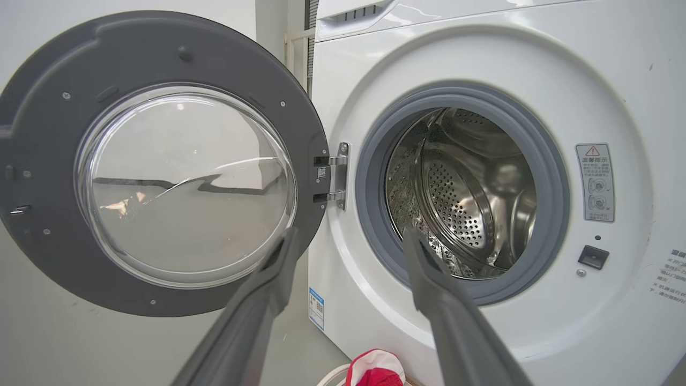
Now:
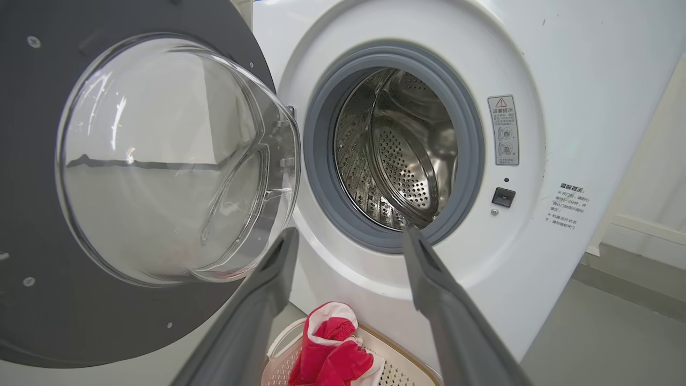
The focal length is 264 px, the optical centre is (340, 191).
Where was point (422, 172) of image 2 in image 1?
[475, 208]
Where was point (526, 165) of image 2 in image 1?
[623, 224]
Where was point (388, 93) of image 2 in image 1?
[440, 126]
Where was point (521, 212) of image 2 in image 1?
[616, 276]
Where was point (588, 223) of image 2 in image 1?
out of view
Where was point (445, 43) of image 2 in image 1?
[525, 85]
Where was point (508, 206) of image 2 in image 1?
[599, 267]
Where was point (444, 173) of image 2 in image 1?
[501, 211]
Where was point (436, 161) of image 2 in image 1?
[493, 198]
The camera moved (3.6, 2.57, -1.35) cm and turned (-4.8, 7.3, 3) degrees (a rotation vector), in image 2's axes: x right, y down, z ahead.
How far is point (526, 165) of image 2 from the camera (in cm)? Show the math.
In image 1: (623, 224)
Lens distortion: too large to triangulate
Depth ≈ 29.7 cm
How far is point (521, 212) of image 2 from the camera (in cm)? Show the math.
In image 1: (616, 276)
Lens distortion: too large to triangulate
Depth ≈ 31.1 cm
